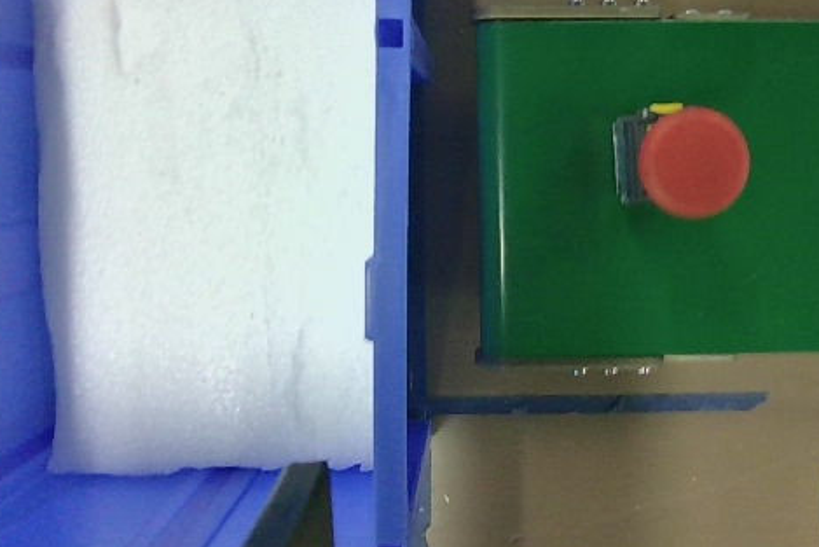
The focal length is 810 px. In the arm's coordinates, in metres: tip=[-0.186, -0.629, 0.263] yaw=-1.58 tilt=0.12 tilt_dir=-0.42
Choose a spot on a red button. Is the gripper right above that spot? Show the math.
Red button: at (692, 165)
Where the gripper would land: (521, 321)
Offset right in the image ≈ 0.063 m
Offset up in the image ≈ 0.065 m
Image right, in the arm's axes = (cos(yaw), sin(yaw)) = (cos(-1.58), sin(-1.58)) = (-0.009, -1.000)
Image up, in the arm's axes = (-sin(yaw), cos(yaw)) = (1.000, -0.009)
Move = offset right × image right + offset up × image up = 0.063 × (-0.009, -1.000) + 0.065 × (1.000, -0.009) = (0.064, -0.064) m
Goal = tip + move = (-0.186, -0.629) + (0.064, -0.064) = (-0.122, -0.693) m
Length of the move = √(0.064² + (-0.064)²) = 0.091 m
Lined up (within 0.02 m)? 0.091 ≥ 0.02, so no
